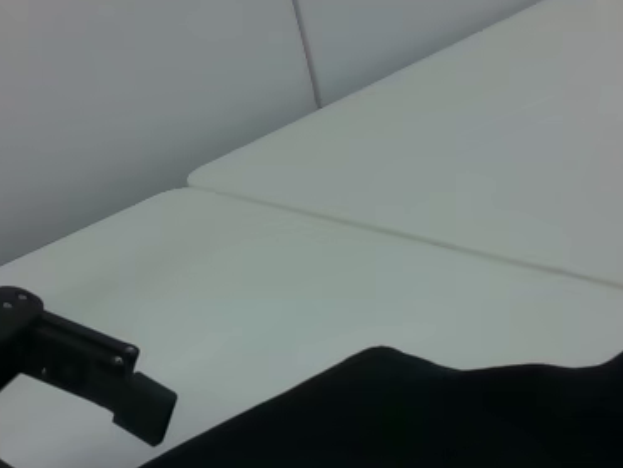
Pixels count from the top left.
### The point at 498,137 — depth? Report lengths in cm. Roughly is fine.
Approx. 75 cm.

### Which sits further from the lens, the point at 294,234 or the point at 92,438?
The point at 294,234.

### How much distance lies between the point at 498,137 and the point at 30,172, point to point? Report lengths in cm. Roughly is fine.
Approx. 37 cm.

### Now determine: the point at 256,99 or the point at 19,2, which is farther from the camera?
The point at 256,99.

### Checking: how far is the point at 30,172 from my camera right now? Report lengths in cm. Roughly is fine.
Approx. 80 cm.

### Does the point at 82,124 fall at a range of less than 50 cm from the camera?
No.

